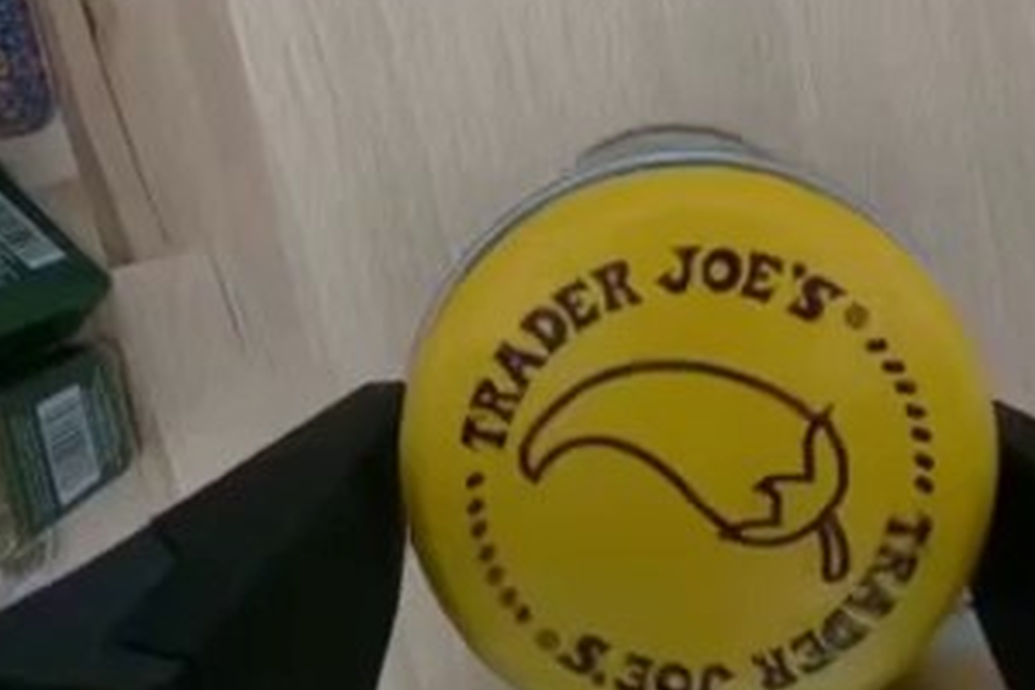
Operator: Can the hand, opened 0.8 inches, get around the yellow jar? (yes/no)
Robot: no
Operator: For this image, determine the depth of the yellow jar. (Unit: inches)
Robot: 3.4 inches
